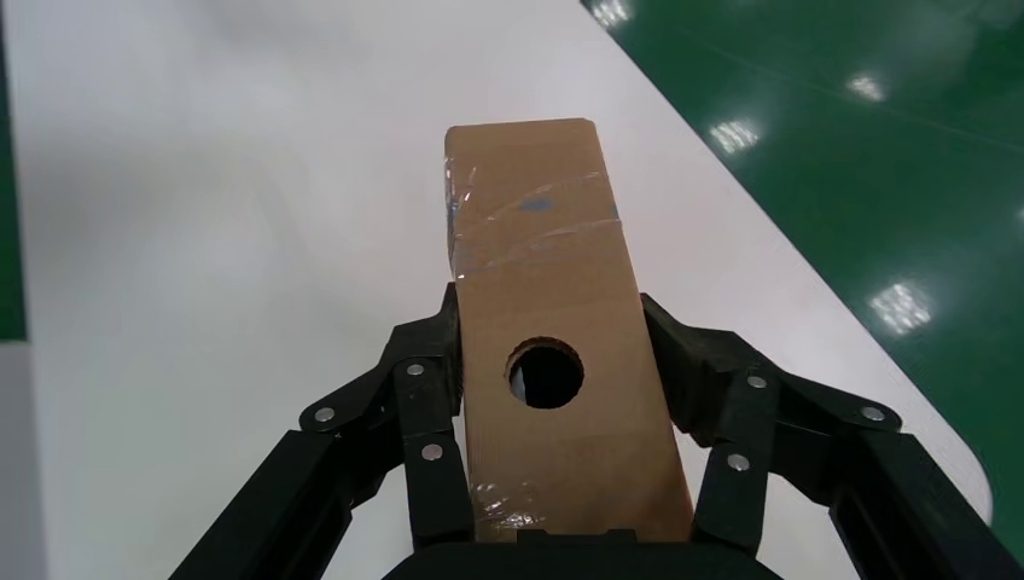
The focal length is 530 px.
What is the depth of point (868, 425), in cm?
10.0
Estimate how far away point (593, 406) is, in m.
0.128
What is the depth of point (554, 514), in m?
0.116
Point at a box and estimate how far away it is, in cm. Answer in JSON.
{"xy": [548, 328], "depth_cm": 13.8}
